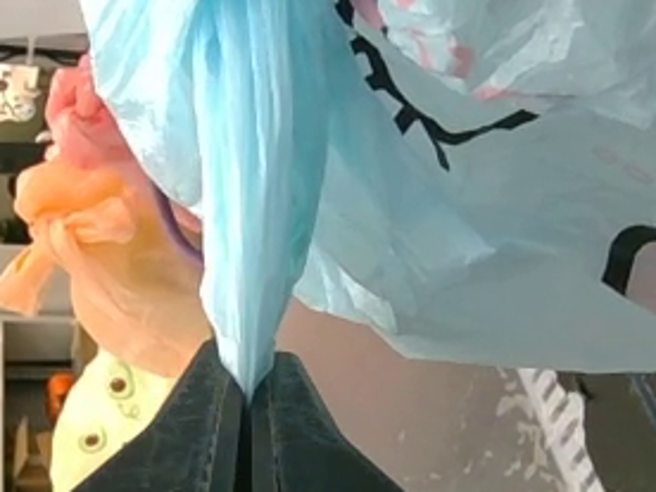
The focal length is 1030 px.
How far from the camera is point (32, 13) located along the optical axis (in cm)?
45.6

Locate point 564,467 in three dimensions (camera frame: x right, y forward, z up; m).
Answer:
(0.097, 0.434, -0.092)

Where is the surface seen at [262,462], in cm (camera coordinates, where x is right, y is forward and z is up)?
(-0.6, 9.9, -2.1)

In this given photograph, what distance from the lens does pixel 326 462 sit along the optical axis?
9.6cm

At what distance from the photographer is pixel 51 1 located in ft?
1.488

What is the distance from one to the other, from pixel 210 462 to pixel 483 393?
1.369 feet

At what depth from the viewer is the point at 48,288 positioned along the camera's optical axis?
1163 millimetres

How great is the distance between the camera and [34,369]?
421.1 cm

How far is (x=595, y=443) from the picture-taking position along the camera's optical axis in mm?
413

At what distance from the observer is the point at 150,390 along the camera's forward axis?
1371mm

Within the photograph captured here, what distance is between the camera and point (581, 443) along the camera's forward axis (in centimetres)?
42.3

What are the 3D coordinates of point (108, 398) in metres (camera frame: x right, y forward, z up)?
(-0.322, 1.484, -0.222)

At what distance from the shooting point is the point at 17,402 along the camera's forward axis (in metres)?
4.143

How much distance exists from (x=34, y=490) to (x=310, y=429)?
13.637 ft
